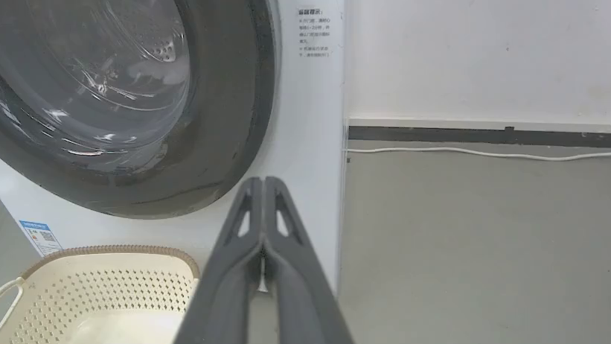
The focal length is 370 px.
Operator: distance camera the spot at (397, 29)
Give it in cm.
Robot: 86.0 cm
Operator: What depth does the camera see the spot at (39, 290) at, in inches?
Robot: 21.1 in
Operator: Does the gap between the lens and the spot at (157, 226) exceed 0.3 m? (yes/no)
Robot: yes
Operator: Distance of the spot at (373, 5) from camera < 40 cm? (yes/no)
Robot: no
